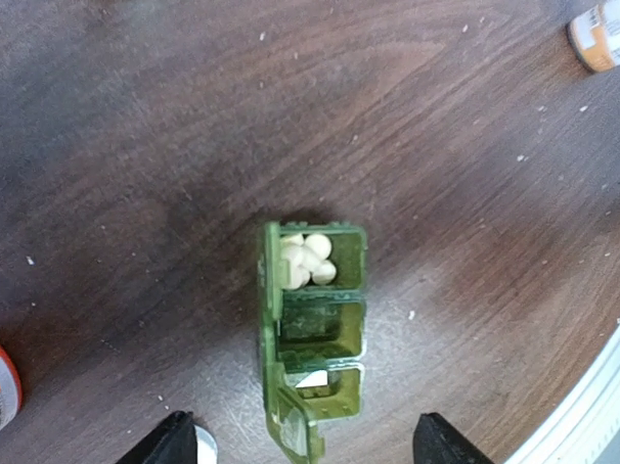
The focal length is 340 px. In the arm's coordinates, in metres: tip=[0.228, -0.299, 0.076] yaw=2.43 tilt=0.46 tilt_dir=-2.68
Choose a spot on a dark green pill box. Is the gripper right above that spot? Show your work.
Dark green pill box: pixel (313, 342)
Where the gripper would land: (301, 421)
Gap right in the picture ≈ 0.015 m
Gap up in the picture ≈ 0.013 m
Picture right, in the arm's axes = (cos(yaw), sin(yaw)) = (cos(2.43), sin(2.43)) = (-0.757, 0.653)
Picture up, in the arm's axes = (-sin(yaw), cos(yaw)) = (-0.653, -0.757)
Move = gap right × picture right + gap up × picture up = 0.015 × (-0.757, 0.653) + 0.013 × (-0.653, -0.757) = (-0.020, 0.000) m
Target = tip + move = (0.228, -0.299) + (-0.020, 0.000) = (0.208, -0.299) m
Distance to move = √((-0.020)² + 0.000²) = 0.02000 m
Lined up (within 0.02 m)? 0.02000 ≥ 0.02, so no
